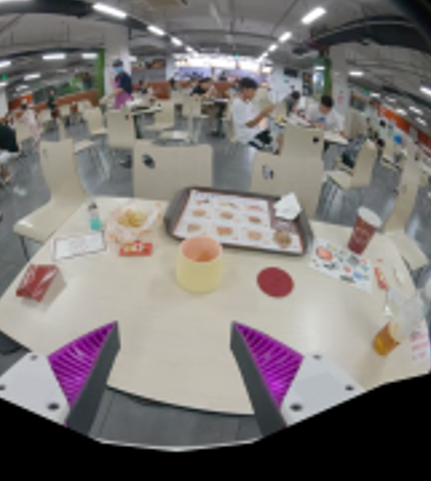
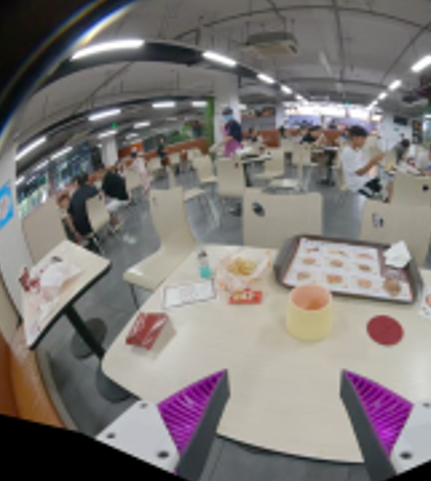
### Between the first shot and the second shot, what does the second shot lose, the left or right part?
Right.

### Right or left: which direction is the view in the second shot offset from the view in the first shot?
Left.

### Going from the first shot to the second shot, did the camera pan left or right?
Left.

